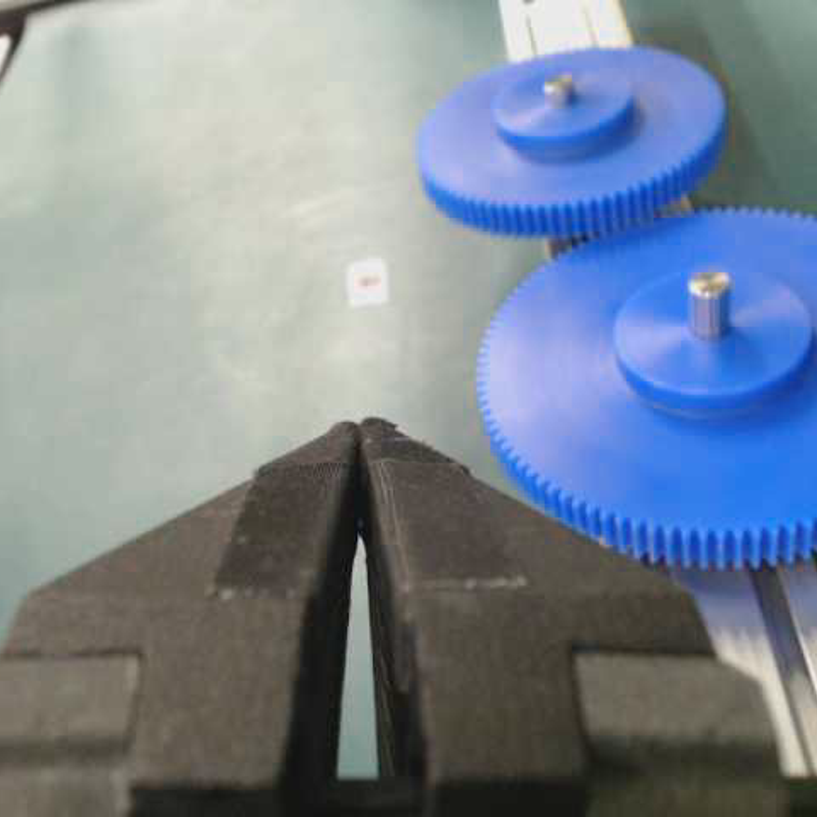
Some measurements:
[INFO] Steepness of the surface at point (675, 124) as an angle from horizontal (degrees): 4
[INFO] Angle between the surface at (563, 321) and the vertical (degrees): 89
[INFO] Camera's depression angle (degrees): 43
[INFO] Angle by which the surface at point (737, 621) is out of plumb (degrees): 84
